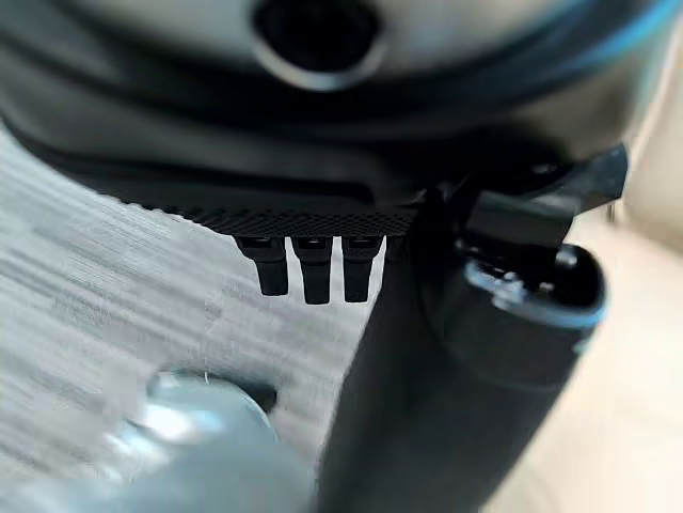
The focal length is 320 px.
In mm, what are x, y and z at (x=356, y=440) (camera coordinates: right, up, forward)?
(0, -40, 76)

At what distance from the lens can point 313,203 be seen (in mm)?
58

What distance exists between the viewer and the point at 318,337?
61.5 centimetres

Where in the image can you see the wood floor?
(95, 300)

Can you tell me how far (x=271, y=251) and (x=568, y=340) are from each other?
0.100m

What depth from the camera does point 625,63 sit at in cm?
4.3

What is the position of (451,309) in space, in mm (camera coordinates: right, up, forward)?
(17, -7, 58)

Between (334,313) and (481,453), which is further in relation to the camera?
(334,313)

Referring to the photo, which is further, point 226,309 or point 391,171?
point 226,309

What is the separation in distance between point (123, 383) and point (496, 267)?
0.706m

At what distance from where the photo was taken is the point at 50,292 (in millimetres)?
595

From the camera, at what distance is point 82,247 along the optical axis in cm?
61.8

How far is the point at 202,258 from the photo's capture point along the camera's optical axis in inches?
24.87

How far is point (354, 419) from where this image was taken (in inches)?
3.04

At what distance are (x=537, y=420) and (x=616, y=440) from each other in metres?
0.227

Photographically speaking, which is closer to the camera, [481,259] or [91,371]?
[481,259]

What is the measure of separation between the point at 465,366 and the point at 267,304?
23.38 inches

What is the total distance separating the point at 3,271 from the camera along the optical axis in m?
0.596
